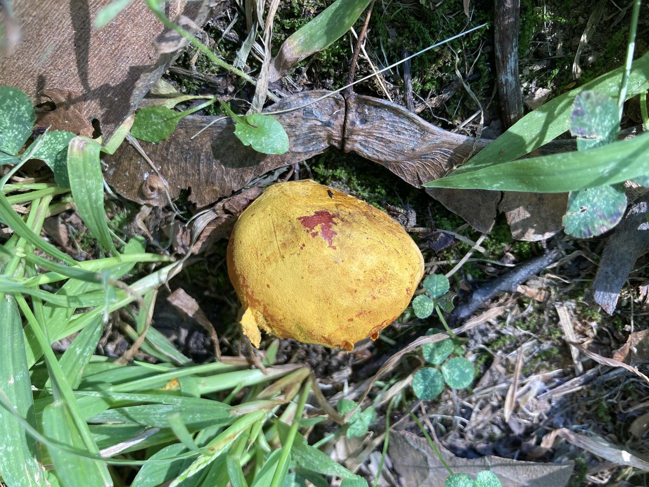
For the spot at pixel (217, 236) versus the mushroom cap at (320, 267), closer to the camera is the mushroom cap at (320, 267).
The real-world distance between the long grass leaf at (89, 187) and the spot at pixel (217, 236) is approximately 3.3 cm.
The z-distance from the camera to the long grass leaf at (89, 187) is 9.8 cm.
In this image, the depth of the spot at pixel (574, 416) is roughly 13.4 cm.
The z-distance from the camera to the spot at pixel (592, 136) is 9.2 cm.
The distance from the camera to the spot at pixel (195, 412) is 10.4 cm.
